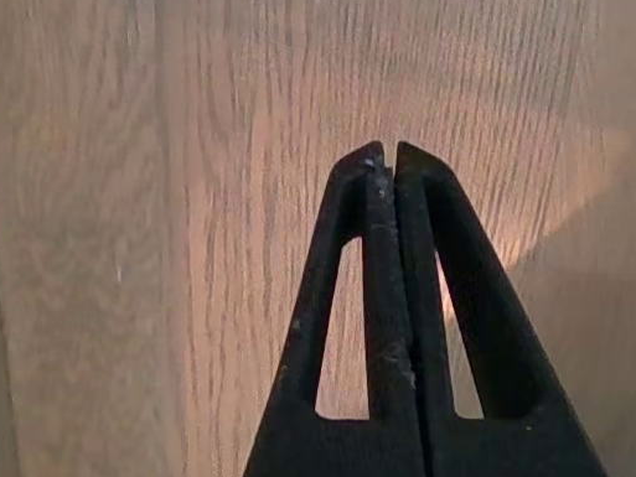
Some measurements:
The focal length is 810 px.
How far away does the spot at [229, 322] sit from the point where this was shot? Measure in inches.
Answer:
22.5 inches
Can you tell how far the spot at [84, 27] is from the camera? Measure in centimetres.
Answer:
48.7 centimetres
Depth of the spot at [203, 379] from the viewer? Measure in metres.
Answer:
0.594 metres
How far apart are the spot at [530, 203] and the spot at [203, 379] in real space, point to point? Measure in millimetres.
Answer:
262 millimetres
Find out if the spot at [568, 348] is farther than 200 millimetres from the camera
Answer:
Yes
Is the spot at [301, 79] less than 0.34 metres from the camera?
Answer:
No
